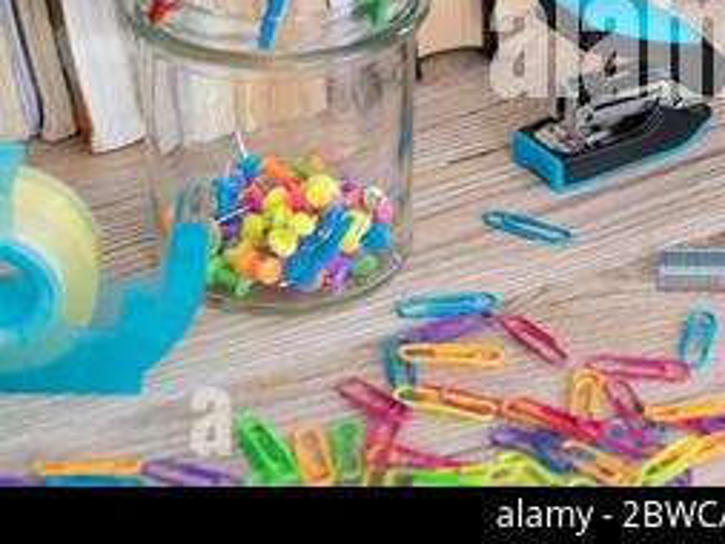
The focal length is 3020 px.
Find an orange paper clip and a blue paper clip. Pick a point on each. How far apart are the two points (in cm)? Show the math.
Orange paper clip: pixel (454, 356), depth ≈ 74.5 cm
Blue paper clip: pixel (445, 304), depth ≈ 76.3 cm
Offset in the image plane ≈ 1.2 cm
Depth offset = 76.3 - 74.5 = 1.8 cm
Total distance = √(offset in the image plane² + depth offset²) = √(1.2² + 1.8²) = 2.2 cm
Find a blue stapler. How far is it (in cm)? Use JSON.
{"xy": [620, 87], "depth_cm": 82.5}
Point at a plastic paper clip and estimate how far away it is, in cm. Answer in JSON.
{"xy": [448, 402], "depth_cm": 73.0}
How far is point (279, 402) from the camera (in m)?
0.733
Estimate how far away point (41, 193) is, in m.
0.725
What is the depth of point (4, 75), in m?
0.793
